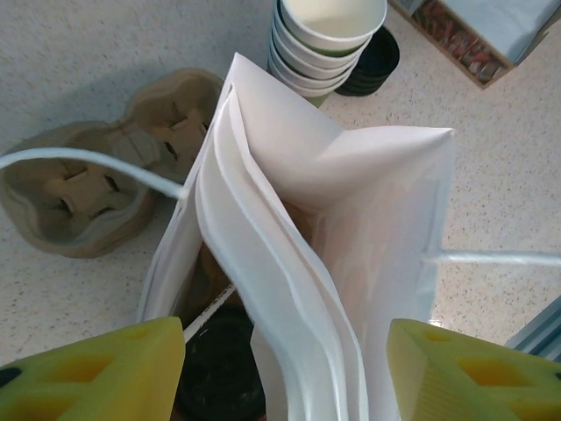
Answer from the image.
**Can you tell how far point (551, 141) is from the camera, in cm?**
Looks like 49.9 cm.

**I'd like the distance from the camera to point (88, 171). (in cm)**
Looks like 31.8 cm.

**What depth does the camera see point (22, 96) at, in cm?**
Depth: 37.9 cm.

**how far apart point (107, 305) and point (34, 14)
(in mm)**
Straight line: 352 mm.

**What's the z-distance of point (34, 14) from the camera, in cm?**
Around 40.0 cm.

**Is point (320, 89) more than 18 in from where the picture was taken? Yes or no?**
No

